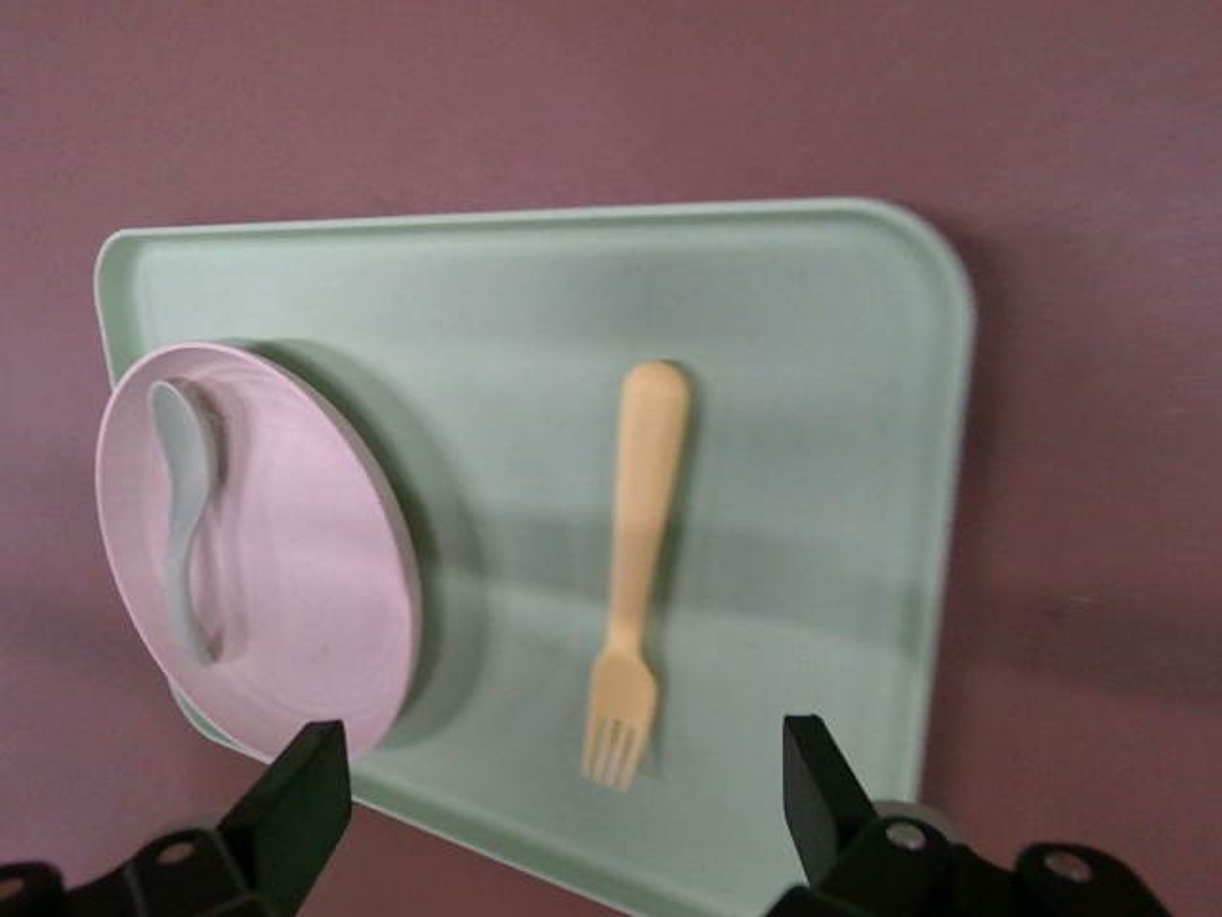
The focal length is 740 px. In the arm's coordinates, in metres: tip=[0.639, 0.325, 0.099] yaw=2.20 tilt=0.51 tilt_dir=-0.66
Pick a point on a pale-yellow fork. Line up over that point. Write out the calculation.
Pale-yellow fork: at (636, 574)
Going straight down, the gripper lands at: (718, 574)
Offset right in the picture ≈ -0.028 m
Offset up in the picture ≈ -0.003 m
Picture right, in the arm's axes = (cos(yaw), sin(yaw)) = (cos(2.20), sin(2.20)) = (-0.589, 0.808)
Picture up, in the arm's axes = (-sin(yaw), cos(yaw)) = (-0.808, -0.589)
Move = offset right × picture right + offset up × picture up = -0.028 × (-0.589, 0.808) + (-0.003) × (-0.808, -0.589) = (0.019, -0.021) m
New position = tip + move = (0.639, 0.325) + (0.019, -0.021) = (0.658, 0.304) m
Length of the move = √(0.019² + (-0.021)²) = 0.028 m
Already lined up (within 0.02 m)? 0.028 ≥ 0.02, so no
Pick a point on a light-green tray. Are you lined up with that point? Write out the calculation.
Light-green tray: at (802, 383)
Going straight down, the gripper lands at: (718, 574)
Offset right in the picture ≈ 0.025 m
Offset up in the picture ≈ 0.066 m
Picture right, in the arm's axes = (cos(yaw), sin(yaw)) = (cos(2.20), sin(2.20)) = (-0.589, 0.808)
Picture up, in the arm's axes = (-sin(yaw), cos(yaw)) = (-0.808, -0.589)
Move = offset right × picture right + offset up × picture up = 0.025 × (-0.589, 0.808) + 0.066 × (-0.808, -0.589) = (-0.068, -0.019) m
New position = tip + move = (0.639, 0.325) + (-0.068, -0.019) = (0.571, 0.306) m
Length of the move = √((-0.068)² + (-0.019)²) = 0.071 m
Lined up (within 0.02 m)? 0.071 ≥ 0.02, so no
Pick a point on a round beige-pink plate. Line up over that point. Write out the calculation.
Round beige-pink plate: at (308, 574)
Going straight down, the gripper lands at: (718, 574)
Offset right in the picture ≈ -0.193 m
Offset up in the picture ≈ -0.033 m
Picture right, in the arm's axes = (cos(yaw), sin(yaw)) = (cos(2.20), sin(2.20)) = (-0.589, 0.808)
Picture up, in the arm's axes = (-sin(yaw), cos(yaw)) = (-0.808, -0.589)
Move = offset right × picture right + offset up × picture up = -0.193 × (-0.589, 0.808) + (-0.033) × (-0.808, -0.589) = (0.140, -0.137) m
New position = tip + move = (0.639, 0.325) + (0.140, -0.137) = (0.779, 0.188) m
Length of the move = √(0.140² + (-0.137)²) = 0.196 m
Already lined up (within 0.02 m)? 0.196 ≥ 0.02, so no
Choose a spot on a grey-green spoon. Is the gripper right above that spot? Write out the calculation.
Grey-green spoon: at (188, 518)
Going straight down, the gripper lands at: (718, 574)
Offset right in the picture ≈ -0.247 m
Offset up in the picture ≈ -0.007 m (measured parallel to the ground, though from here the point appears above the landing spot)
Picture right, in the arm's axes = (cos(yaw), sin(yaw)) = (cos(2.20), sin(2.20)) = (-0.589, 0.808)
Picture up, in the arm's axes = (-sin(yaw), cos(yaw)) = (-0.808, -0.589)
Move = offset right × picture right + offset up × picture up = -0.247 × (-0.589, 0.808) + (-0.007) × (-0.808, -0.589) = (0.151, -0.195) m
New position = tip + move = (0.639, 0.325) + (0.151, -0.195) = (0.790, 0.130) m
Length of the move = √(0.151² + (-0.195)²) = 0.247 m
Lined up (within 0.02 m)? 0.247 ≥ 0.02, so no
